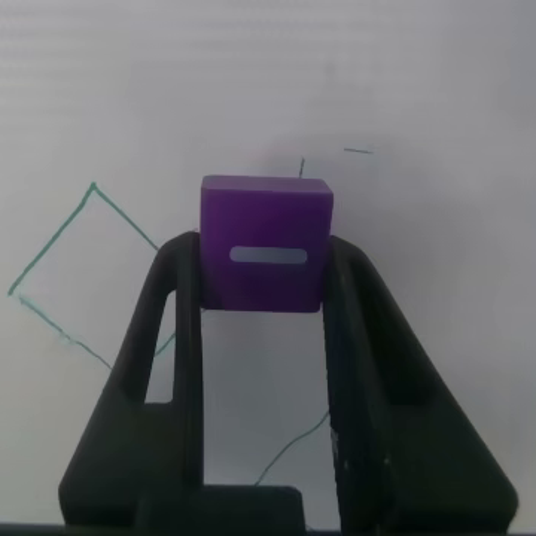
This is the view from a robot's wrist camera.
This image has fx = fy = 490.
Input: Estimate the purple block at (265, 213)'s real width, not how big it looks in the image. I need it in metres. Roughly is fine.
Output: Approx. 0.03 m
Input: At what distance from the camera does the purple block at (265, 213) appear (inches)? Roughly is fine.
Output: Approx. 4 in
